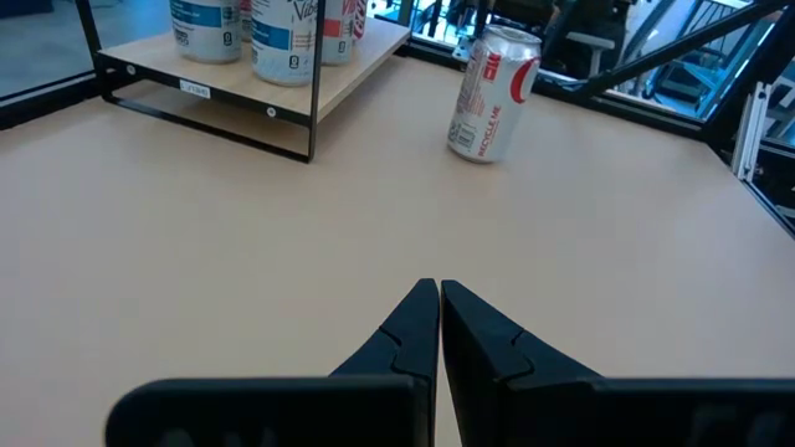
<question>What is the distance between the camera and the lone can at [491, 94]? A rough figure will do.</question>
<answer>0.39 metres</answer>
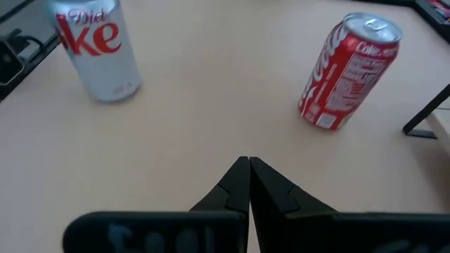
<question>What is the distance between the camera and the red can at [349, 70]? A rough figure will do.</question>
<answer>0.22 metres</answer>
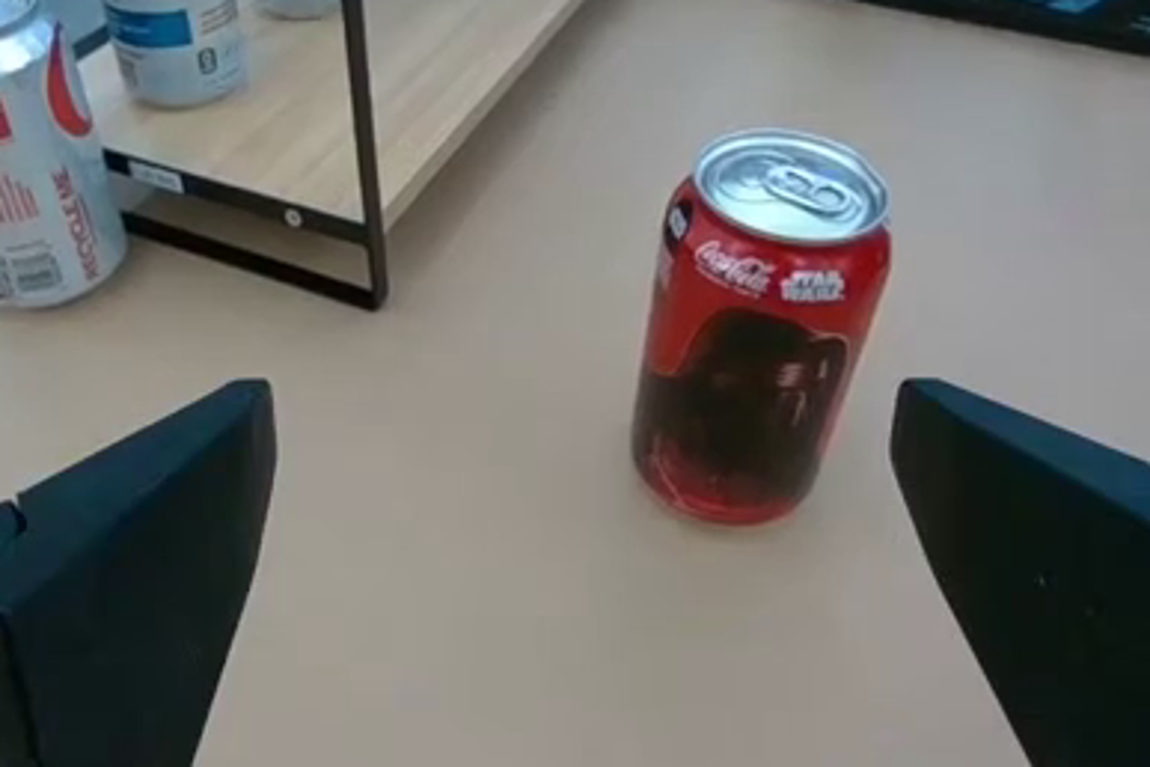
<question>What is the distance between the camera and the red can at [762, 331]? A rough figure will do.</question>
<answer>0.27 metres</answer>
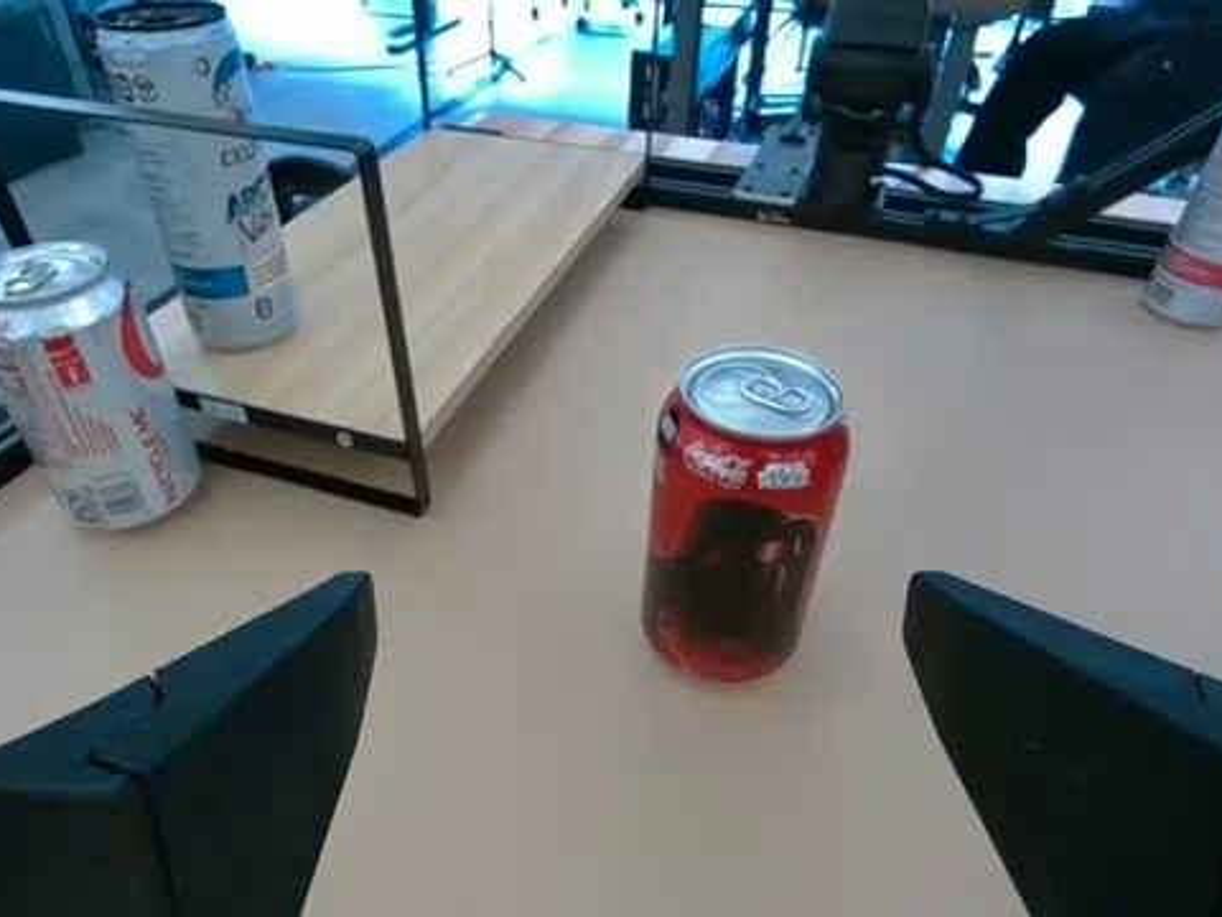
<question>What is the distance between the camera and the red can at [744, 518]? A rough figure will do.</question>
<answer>0.28 metres</answer>
